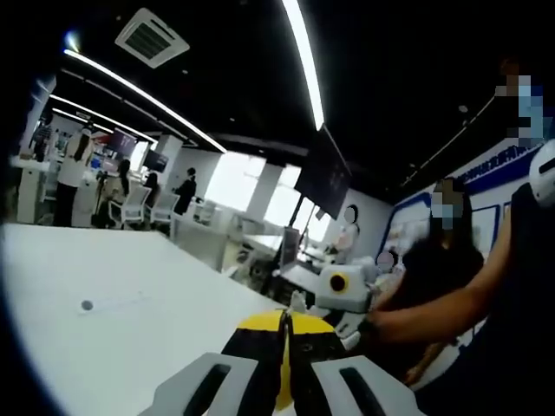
Prompt: From the camera, how far is the point at <308, 338>?
(A) 0.04 m
(B) 0.03 m
(C) 0.12 m
(D) 0.07 m
Response: D

Prompt: Which of these two is further from the camera: the point at <143, 229>, the point at <145, 174>?
(A) the point at <143, 229>
(B) the point at <145, 174>
Response: B

Prompt: What's the range from the camera to the point at <204, 289>?
(A) 0.91 m
(B) 1.28 m
(C) 0.65 m
Response: C

Prompt: Less than 3 m between the lens and the point at <378, 211>?
(A) No
(B) Yes
Response: A

Prompt: Depth-wise, the point at <150, 176> or the point at <188, 298>: which comes first?
(A) the point at <188, 298>
(B) the point at <150, 176>
Response: A

Prompt: How far is the point at <204, 289> from the point at <378, 211>?
(A) 19.45 m
(B) 4.19 m
(C) 9.03 m
(D) 41.89 m
Response: B

Prompt: Could you work out the distance between the point at <308, 338> and the point at <150, 176>?
(A) 3.49 m
(B) 0.33 m
(C) 1.59 m
(D) 0.73 m
Response: A

